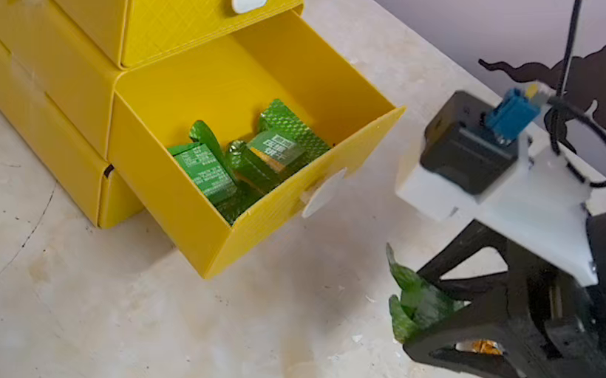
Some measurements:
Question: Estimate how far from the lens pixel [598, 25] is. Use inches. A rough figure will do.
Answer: 30 inches

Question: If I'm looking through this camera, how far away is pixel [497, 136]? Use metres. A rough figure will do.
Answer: 0.24 metres

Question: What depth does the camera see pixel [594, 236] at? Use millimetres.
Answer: 267 millimetres

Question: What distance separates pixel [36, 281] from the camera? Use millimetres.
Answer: 325 millimetres

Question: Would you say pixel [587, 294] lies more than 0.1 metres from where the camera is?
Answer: Yes

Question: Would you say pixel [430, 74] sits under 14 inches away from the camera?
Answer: No

